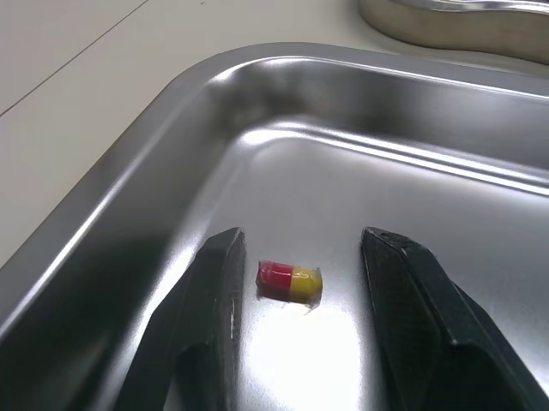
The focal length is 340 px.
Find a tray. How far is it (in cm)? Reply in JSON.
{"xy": [298, 145], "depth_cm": 12.9}
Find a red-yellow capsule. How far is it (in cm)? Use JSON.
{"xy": [280, 282], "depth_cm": 9.1}
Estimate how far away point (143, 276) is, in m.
0.10
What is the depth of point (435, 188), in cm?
11.5
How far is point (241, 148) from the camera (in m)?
0.13
